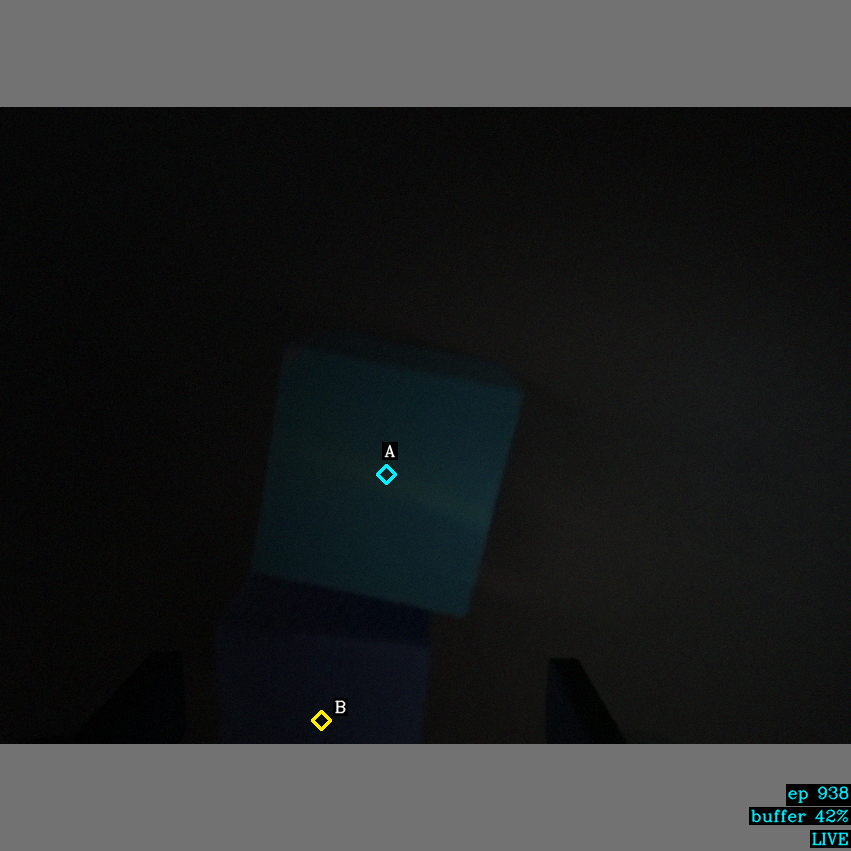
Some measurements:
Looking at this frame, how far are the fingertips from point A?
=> Estimated at 2.3 inches.
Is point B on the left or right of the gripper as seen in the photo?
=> Left, judging by the image.
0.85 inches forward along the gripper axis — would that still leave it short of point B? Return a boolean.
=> false
